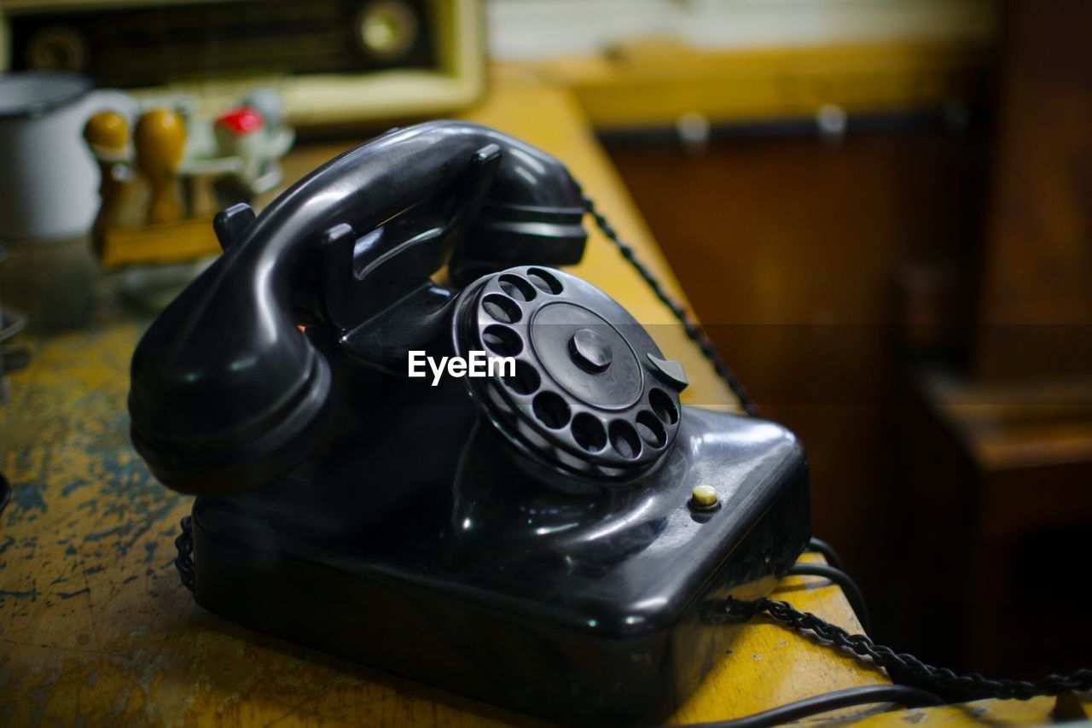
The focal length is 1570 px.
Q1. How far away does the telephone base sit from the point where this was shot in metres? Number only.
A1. 0.504

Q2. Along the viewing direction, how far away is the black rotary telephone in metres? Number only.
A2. 0.537

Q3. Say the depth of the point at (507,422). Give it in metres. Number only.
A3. 0.523

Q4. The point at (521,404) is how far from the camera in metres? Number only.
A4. 0.524

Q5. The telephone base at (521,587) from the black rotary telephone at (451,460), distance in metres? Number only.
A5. 0.056

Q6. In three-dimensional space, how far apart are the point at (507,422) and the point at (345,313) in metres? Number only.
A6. 0.073

